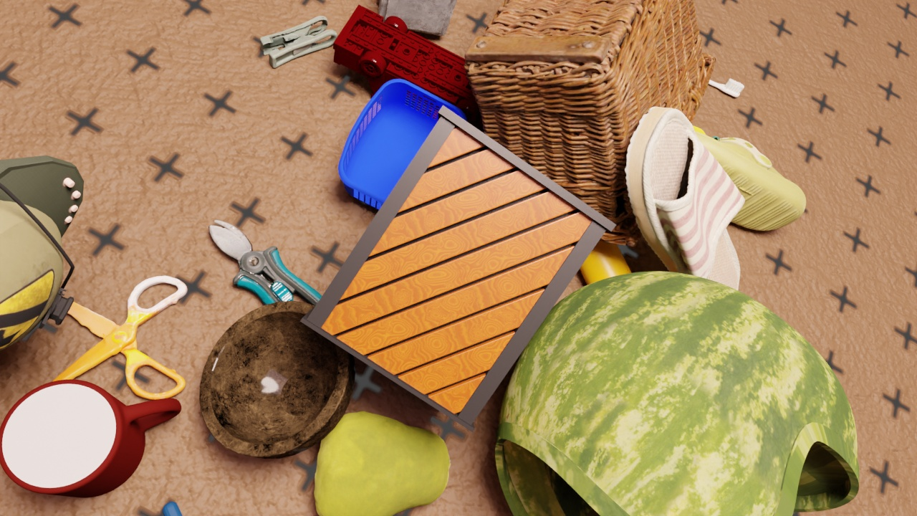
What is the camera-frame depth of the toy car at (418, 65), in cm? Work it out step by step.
Edges: (338, 35), (480, 124)
Real span across the view: about 16.7 cm
Apparent span = sqrt((480 - 338)^2 + (124 - 35)^2) = 168 px
Focal length: about 660 px
Distance from the camera = focal length * real span / apparent span = 660 * 16.7 / 168 = 65.6 cm
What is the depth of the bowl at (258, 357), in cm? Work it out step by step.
Edges: (277, 302), (276, 457)
Real span across the view: about 12.3 cm
Apparent span = sqrt((277 - 276)^2 + (457 - 302)^2) = 155 px
Distance from the camera = focal length * real span / apparent span = 660 * 12.3 / 155 = 52.4 cm
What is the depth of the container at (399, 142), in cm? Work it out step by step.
Edges: (438, 96), (347, 192)
Real span across the view: about 12.3 cm
Apparent span = sqrt((438 - 347)^2 + (192 - 96)^2) = 132 px
Distance from the camera = focal length * real span / apparent span = 660 * 12.3 / 132 = 61.5 cm
